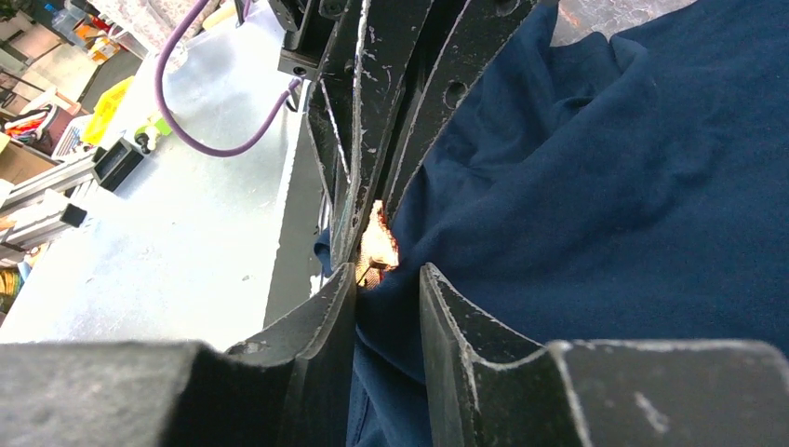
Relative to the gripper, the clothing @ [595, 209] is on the right.
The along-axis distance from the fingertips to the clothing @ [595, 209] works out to 7.9cm.
